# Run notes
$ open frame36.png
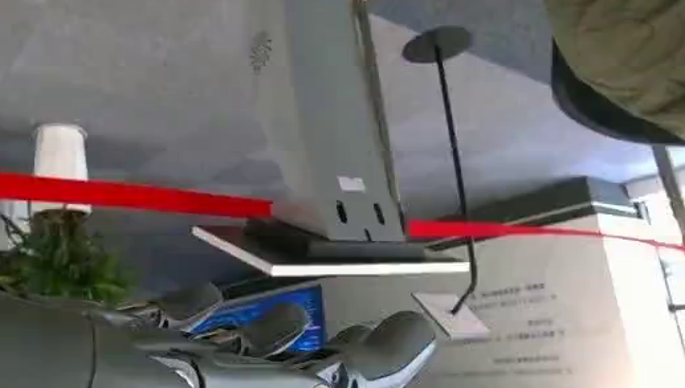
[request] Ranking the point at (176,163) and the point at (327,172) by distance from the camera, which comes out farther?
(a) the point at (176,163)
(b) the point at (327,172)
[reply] a
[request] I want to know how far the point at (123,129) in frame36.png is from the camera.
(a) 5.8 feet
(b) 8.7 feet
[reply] b
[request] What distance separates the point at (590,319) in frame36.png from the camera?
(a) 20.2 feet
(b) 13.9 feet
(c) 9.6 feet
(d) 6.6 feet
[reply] b
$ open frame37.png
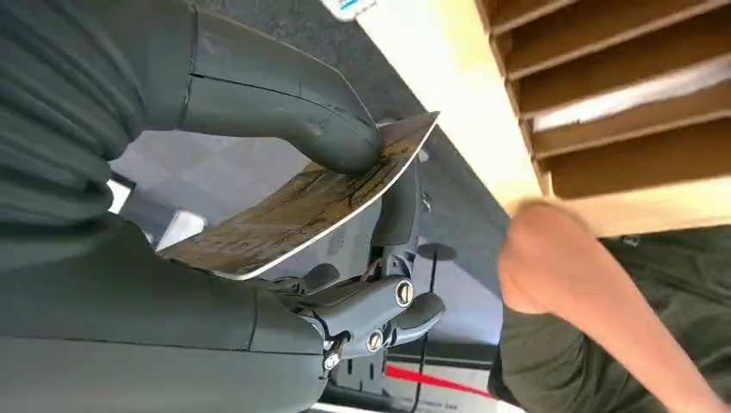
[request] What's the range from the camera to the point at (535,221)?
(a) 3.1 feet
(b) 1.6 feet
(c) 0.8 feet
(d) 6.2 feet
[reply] b
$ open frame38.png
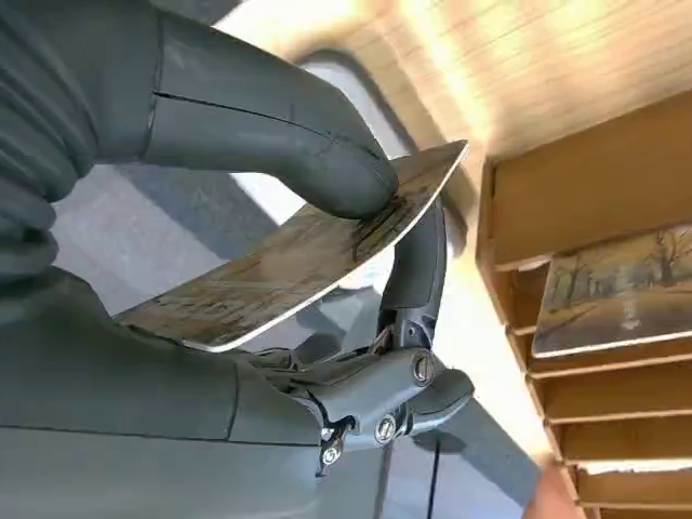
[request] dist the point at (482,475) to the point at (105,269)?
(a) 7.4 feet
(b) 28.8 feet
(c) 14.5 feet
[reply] a
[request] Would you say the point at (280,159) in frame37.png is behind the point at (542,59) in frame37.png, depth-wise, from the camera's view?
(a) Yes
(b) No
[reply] a
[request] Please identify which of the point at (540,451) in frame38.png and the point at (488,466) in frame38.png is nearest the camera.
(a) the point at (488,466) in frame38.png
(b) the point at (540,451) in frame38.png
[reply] b
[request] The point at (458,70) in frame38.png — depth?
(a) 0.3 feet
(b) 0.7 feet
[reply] b
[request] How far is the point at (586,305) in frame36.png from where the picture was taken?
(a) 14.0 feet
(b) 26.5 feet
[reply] a
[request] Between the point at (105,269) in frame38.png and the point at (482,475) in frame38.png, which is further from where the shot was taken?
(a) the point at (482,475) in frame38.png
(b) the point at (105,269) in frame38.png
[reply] a
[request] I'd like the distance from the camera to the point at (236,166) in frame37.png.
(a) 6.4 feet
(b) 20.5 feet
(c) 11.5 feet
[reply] a
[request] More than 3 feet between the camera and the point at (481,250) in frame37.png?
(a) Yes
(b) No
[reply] a
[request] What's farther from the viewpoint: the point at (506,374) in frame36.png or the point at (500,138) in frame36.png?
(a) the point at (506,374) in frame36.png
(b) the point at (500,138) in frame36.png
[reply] a
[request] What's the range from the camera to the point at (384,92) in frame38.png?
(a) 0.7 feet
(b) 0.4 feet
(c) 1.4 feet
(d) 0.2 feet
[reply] a
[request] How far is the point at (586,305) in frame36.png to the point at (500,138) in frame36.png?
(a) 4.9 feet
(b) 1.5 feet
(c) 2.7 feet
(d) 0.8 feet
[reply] a
